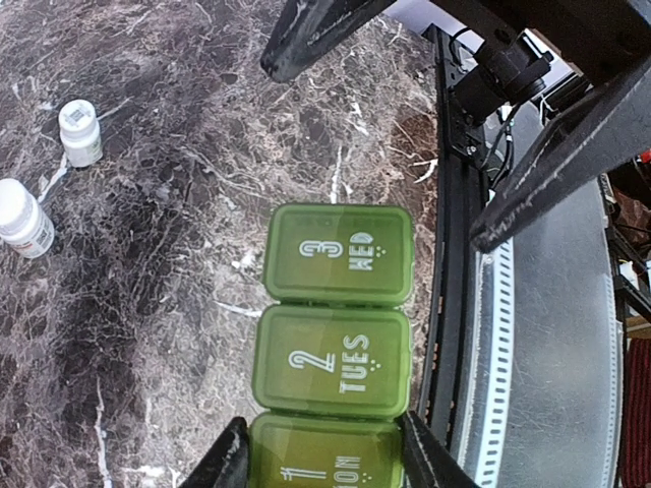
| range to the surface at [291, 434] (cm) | 8.0 |
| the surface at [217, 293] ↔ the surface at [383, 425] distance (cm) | 17.5 |
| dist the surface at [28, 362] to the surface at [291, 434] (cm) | 19.8 |
